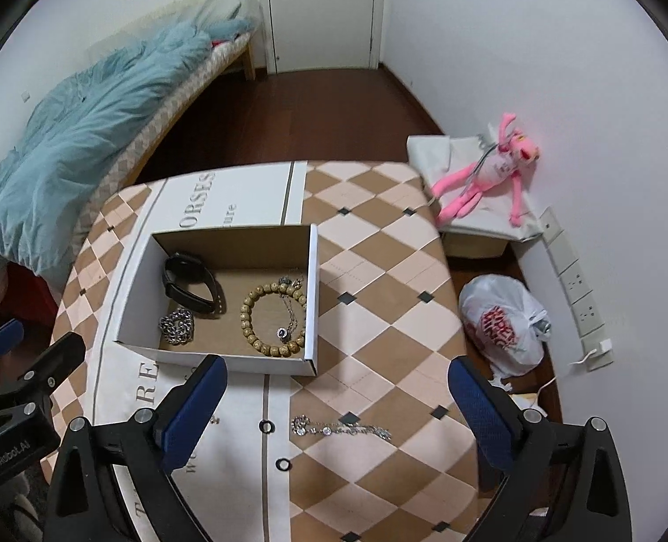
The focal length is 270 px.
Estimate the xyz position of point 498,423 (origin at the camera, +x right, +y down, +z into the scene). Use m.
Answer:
(0.050, 0.046, 0.062)

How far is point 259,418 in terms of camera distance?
212mm

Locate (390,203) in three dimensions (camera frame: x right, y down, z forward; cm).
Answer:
(7.4, -8.9, 34.6)

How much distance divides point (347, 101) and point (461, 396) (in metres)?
1.74

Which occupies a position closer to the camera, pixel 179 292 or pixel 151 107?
pixel 179 292

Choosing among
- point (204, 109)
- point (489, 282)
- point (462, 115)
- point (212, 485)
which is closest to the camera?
point (212, 485)

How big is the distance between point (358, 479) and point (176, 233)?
0.937 feet

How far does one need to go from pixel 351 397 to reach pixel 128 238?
376 millimetres

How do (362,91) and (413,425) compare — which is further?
(362,91)

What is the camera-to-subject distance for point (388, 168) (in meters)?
0.39

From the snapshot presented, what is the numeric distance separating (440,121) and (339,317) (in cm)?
126.8

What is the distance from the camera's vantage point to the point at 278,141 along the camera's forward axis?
1188 mm

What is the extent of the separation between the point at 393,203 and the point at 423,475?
315 millimetres

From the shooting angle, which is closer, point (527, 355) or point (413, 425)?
point (413, 425)

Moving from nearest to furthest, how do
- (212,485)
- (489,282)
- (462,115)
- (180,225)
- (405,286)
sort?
(212,485) < (405,286) < (180,225) < (489,282) < (462,115)

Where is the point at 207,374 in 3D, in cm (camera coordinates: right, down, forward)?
(-4.7, 3.7, 8.7)

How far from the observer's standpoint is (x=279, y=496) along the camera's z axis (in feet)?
0.57

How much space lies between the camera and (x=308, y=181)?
1.207ft

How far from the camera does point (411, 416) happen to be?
21.2cm

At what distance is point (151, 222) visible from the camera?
337mm

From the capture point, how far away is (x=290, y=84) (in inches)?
64.30

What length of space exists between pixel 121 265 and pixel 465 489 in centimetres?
48.8

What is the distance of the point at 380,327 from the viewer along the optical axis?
0.847 feet
